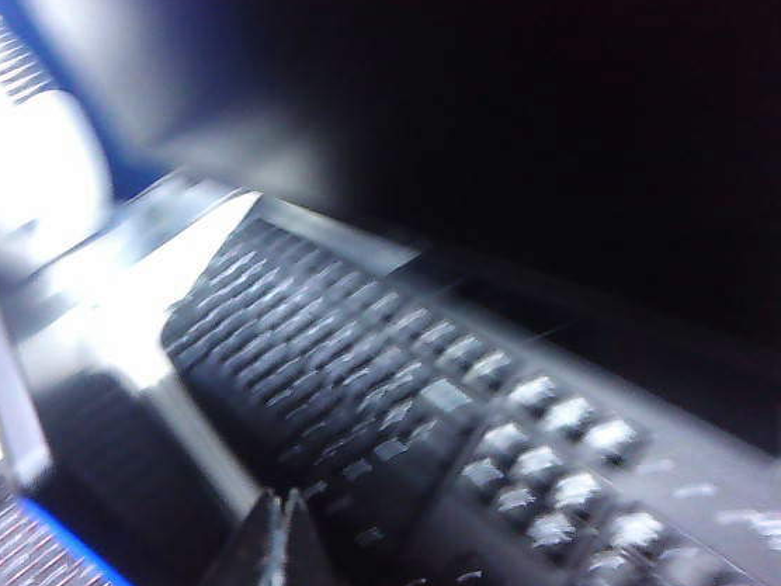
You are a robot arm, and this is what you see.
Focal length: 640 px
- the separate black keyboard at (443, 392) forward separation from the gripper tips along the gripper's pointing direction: 176 mm
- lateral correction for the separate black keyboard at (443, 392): Right
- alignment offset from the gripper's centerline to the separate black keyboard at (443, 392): Right 58 mm, then down 149 mm
